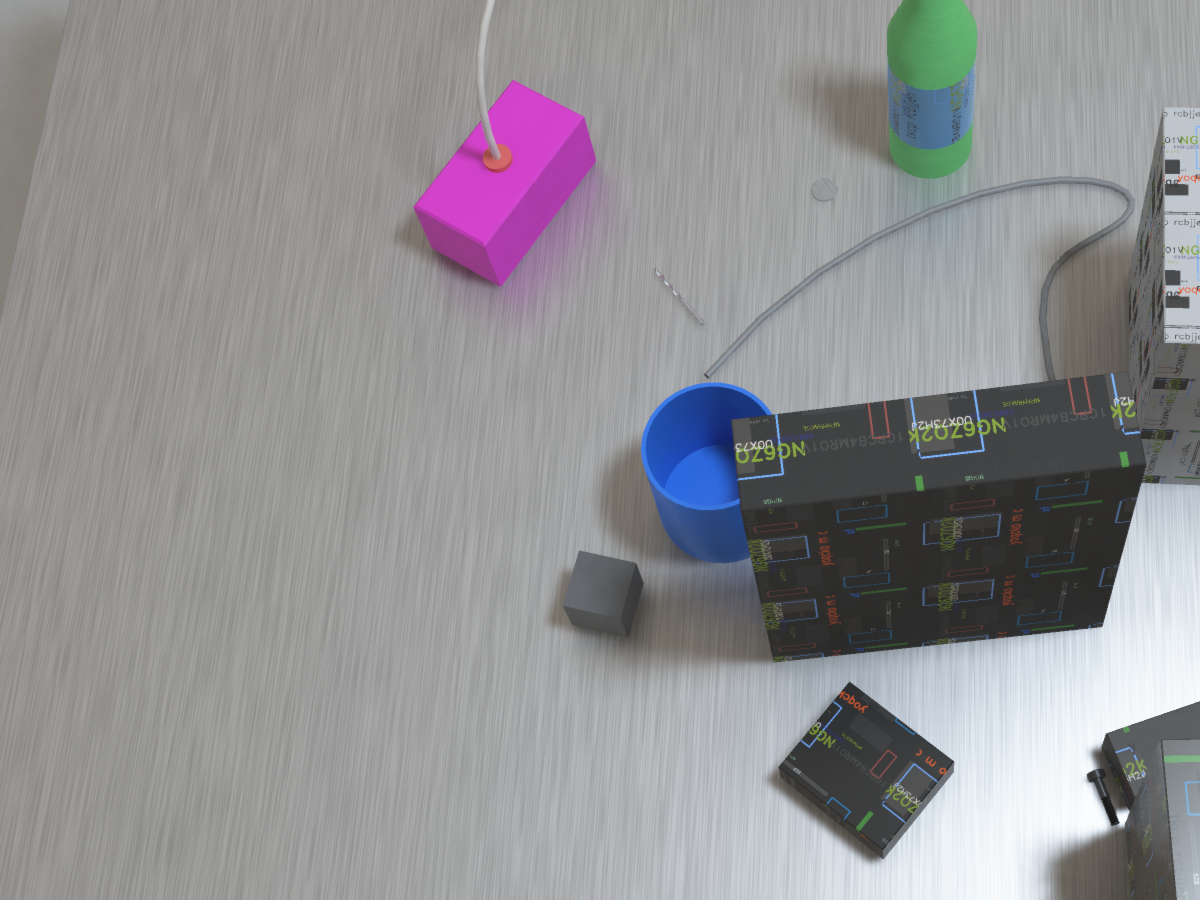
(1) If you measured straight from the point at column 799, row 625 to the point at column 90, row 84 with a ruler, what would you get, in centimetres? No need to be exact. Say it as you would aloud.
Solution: Seventy-five centimetres.
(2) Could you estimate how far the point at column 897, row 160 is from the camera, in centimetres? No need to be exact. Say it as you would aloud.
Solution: One hundred forty-four centimetres.
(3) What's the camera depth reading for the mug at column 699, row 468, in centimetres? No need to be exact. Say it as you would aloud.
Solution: One hundred thirty-seven centimetres.
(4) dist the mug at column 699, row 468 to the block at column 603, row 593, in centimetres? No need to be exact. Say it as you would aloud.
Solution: Twelve centimetres.
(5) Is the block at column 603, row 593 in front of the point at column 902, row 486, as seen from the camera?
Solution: No.
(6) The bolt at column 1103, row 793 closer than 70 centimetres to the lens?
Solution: No.
